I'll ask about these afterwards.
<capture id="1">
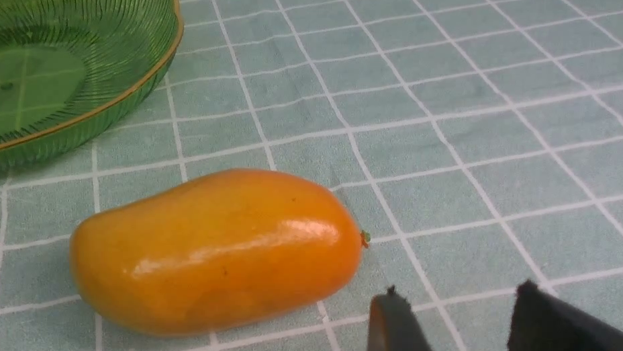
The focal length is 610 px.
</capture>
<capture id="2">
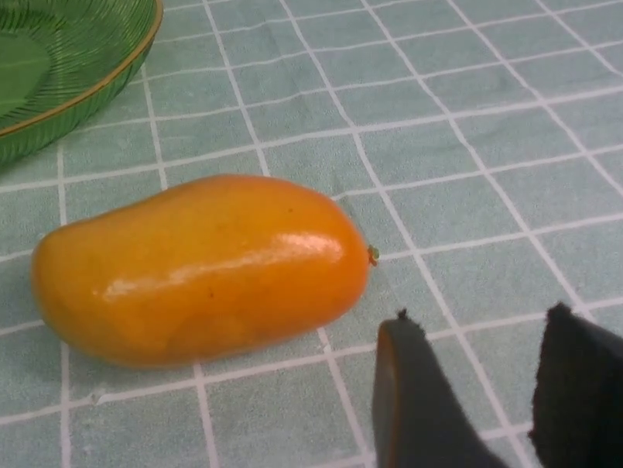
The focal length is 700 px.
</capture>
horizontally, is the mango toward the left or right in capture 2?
left
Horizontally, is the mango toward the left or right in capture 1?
left
